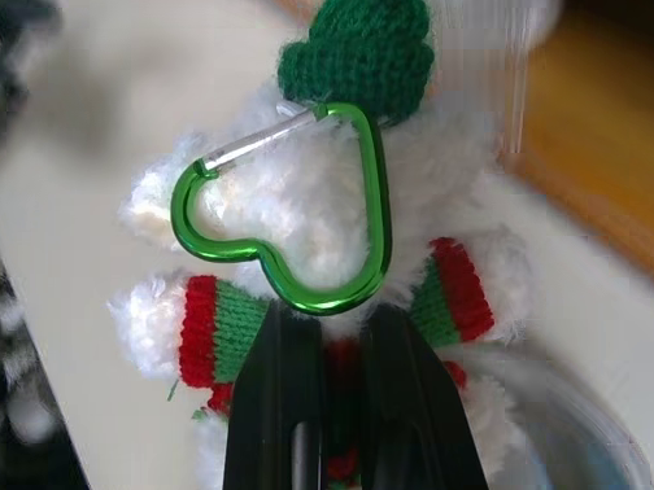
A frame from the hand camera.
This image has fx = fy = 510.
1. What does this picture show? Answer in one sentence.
A dark gripper reaches toward a shiny green heart-shaped carabiner lying on a fluffy white stuffed toy with a green knitted hat and red and green clothing.
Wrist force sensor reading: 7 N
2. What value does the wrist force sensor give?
7 N
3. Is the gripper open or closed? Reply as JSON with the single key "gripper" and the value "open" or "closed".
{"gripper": "open"}
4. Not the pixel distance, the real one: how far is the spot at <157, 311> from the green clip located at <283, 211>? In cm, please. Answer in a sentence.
In the real scene, the spot at <157, 311> and the green clip located at <283, 211> are separated by 3.1 centimetres, point to point.
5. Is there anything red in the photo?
Yes, there is.
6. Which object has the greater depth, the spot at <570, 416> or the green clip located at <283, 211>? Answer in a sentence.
As for the spot at <570, 416> and the green clip located at <283, 211>, the farther away is the spot at <570, 416>.
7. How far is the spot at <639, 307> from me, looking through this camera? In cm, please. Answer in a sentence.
From where the picture was taken, the spot at <639, 307> is about 21.9 centimetres away.
